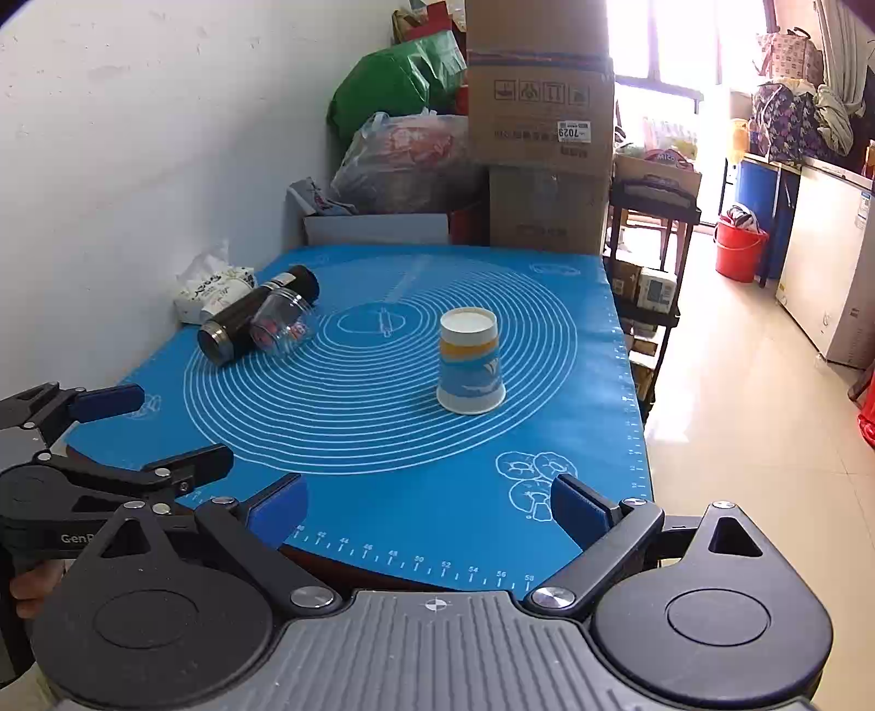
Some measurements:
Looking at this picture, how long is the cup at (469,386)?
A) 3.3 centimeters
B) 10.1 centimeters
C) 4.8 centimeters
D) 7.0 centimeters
B
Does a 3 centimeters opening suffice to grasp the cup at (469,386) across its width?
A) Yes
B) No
B
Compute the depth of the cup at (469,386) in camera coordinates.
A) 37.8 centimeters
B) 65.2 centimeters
A
